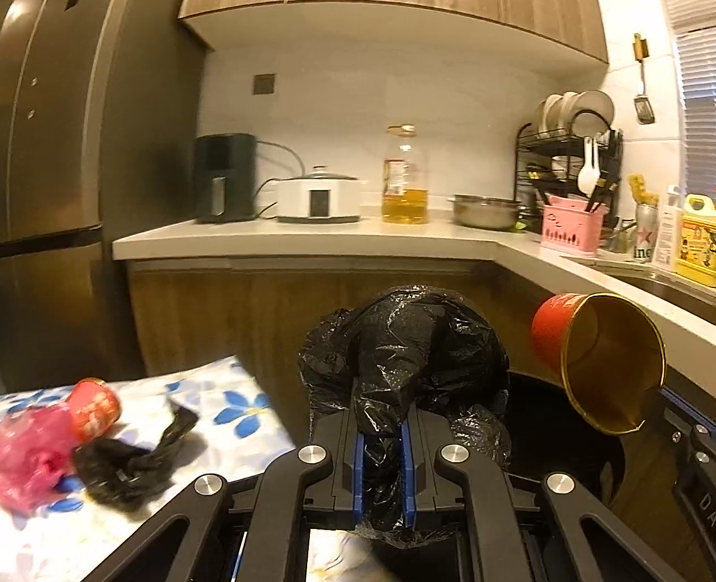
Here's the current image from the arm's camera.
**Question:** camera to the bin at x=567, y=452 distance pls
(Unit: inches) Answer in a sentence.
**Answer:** The bin at x=567, y=452 appears at a camera distance of 10.8 in.

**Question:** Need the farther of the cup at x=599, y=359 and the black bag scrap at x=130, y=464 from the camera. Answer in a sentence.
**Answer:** Of the cup at x=599, y=359 and the black bag scrap at x=130, y=464, the more distant from the viewpoint is the black bag scrap.

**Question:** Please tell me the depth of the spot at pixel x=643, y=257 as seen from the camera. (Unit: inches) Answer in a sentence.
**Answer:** The depth of the spot at pixel x=643, y=257 is 29.2 in.

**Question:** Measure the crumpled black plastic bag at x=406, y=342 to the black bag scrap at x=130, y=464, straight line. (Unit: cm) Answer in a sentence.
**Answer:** The distance from the crumpled black plastic bag at x=406, y=342 to the black bag scrap at x=130, y=464 is 26.6 cm.

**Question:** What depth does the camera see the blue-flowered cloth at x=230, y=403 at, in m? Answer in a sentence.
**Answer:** The blue-flowered cloth at x=230, y=403 is at a depth of 0.411 m.

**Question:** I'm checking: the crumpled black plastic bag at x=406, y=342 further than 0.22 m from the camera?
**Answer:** No

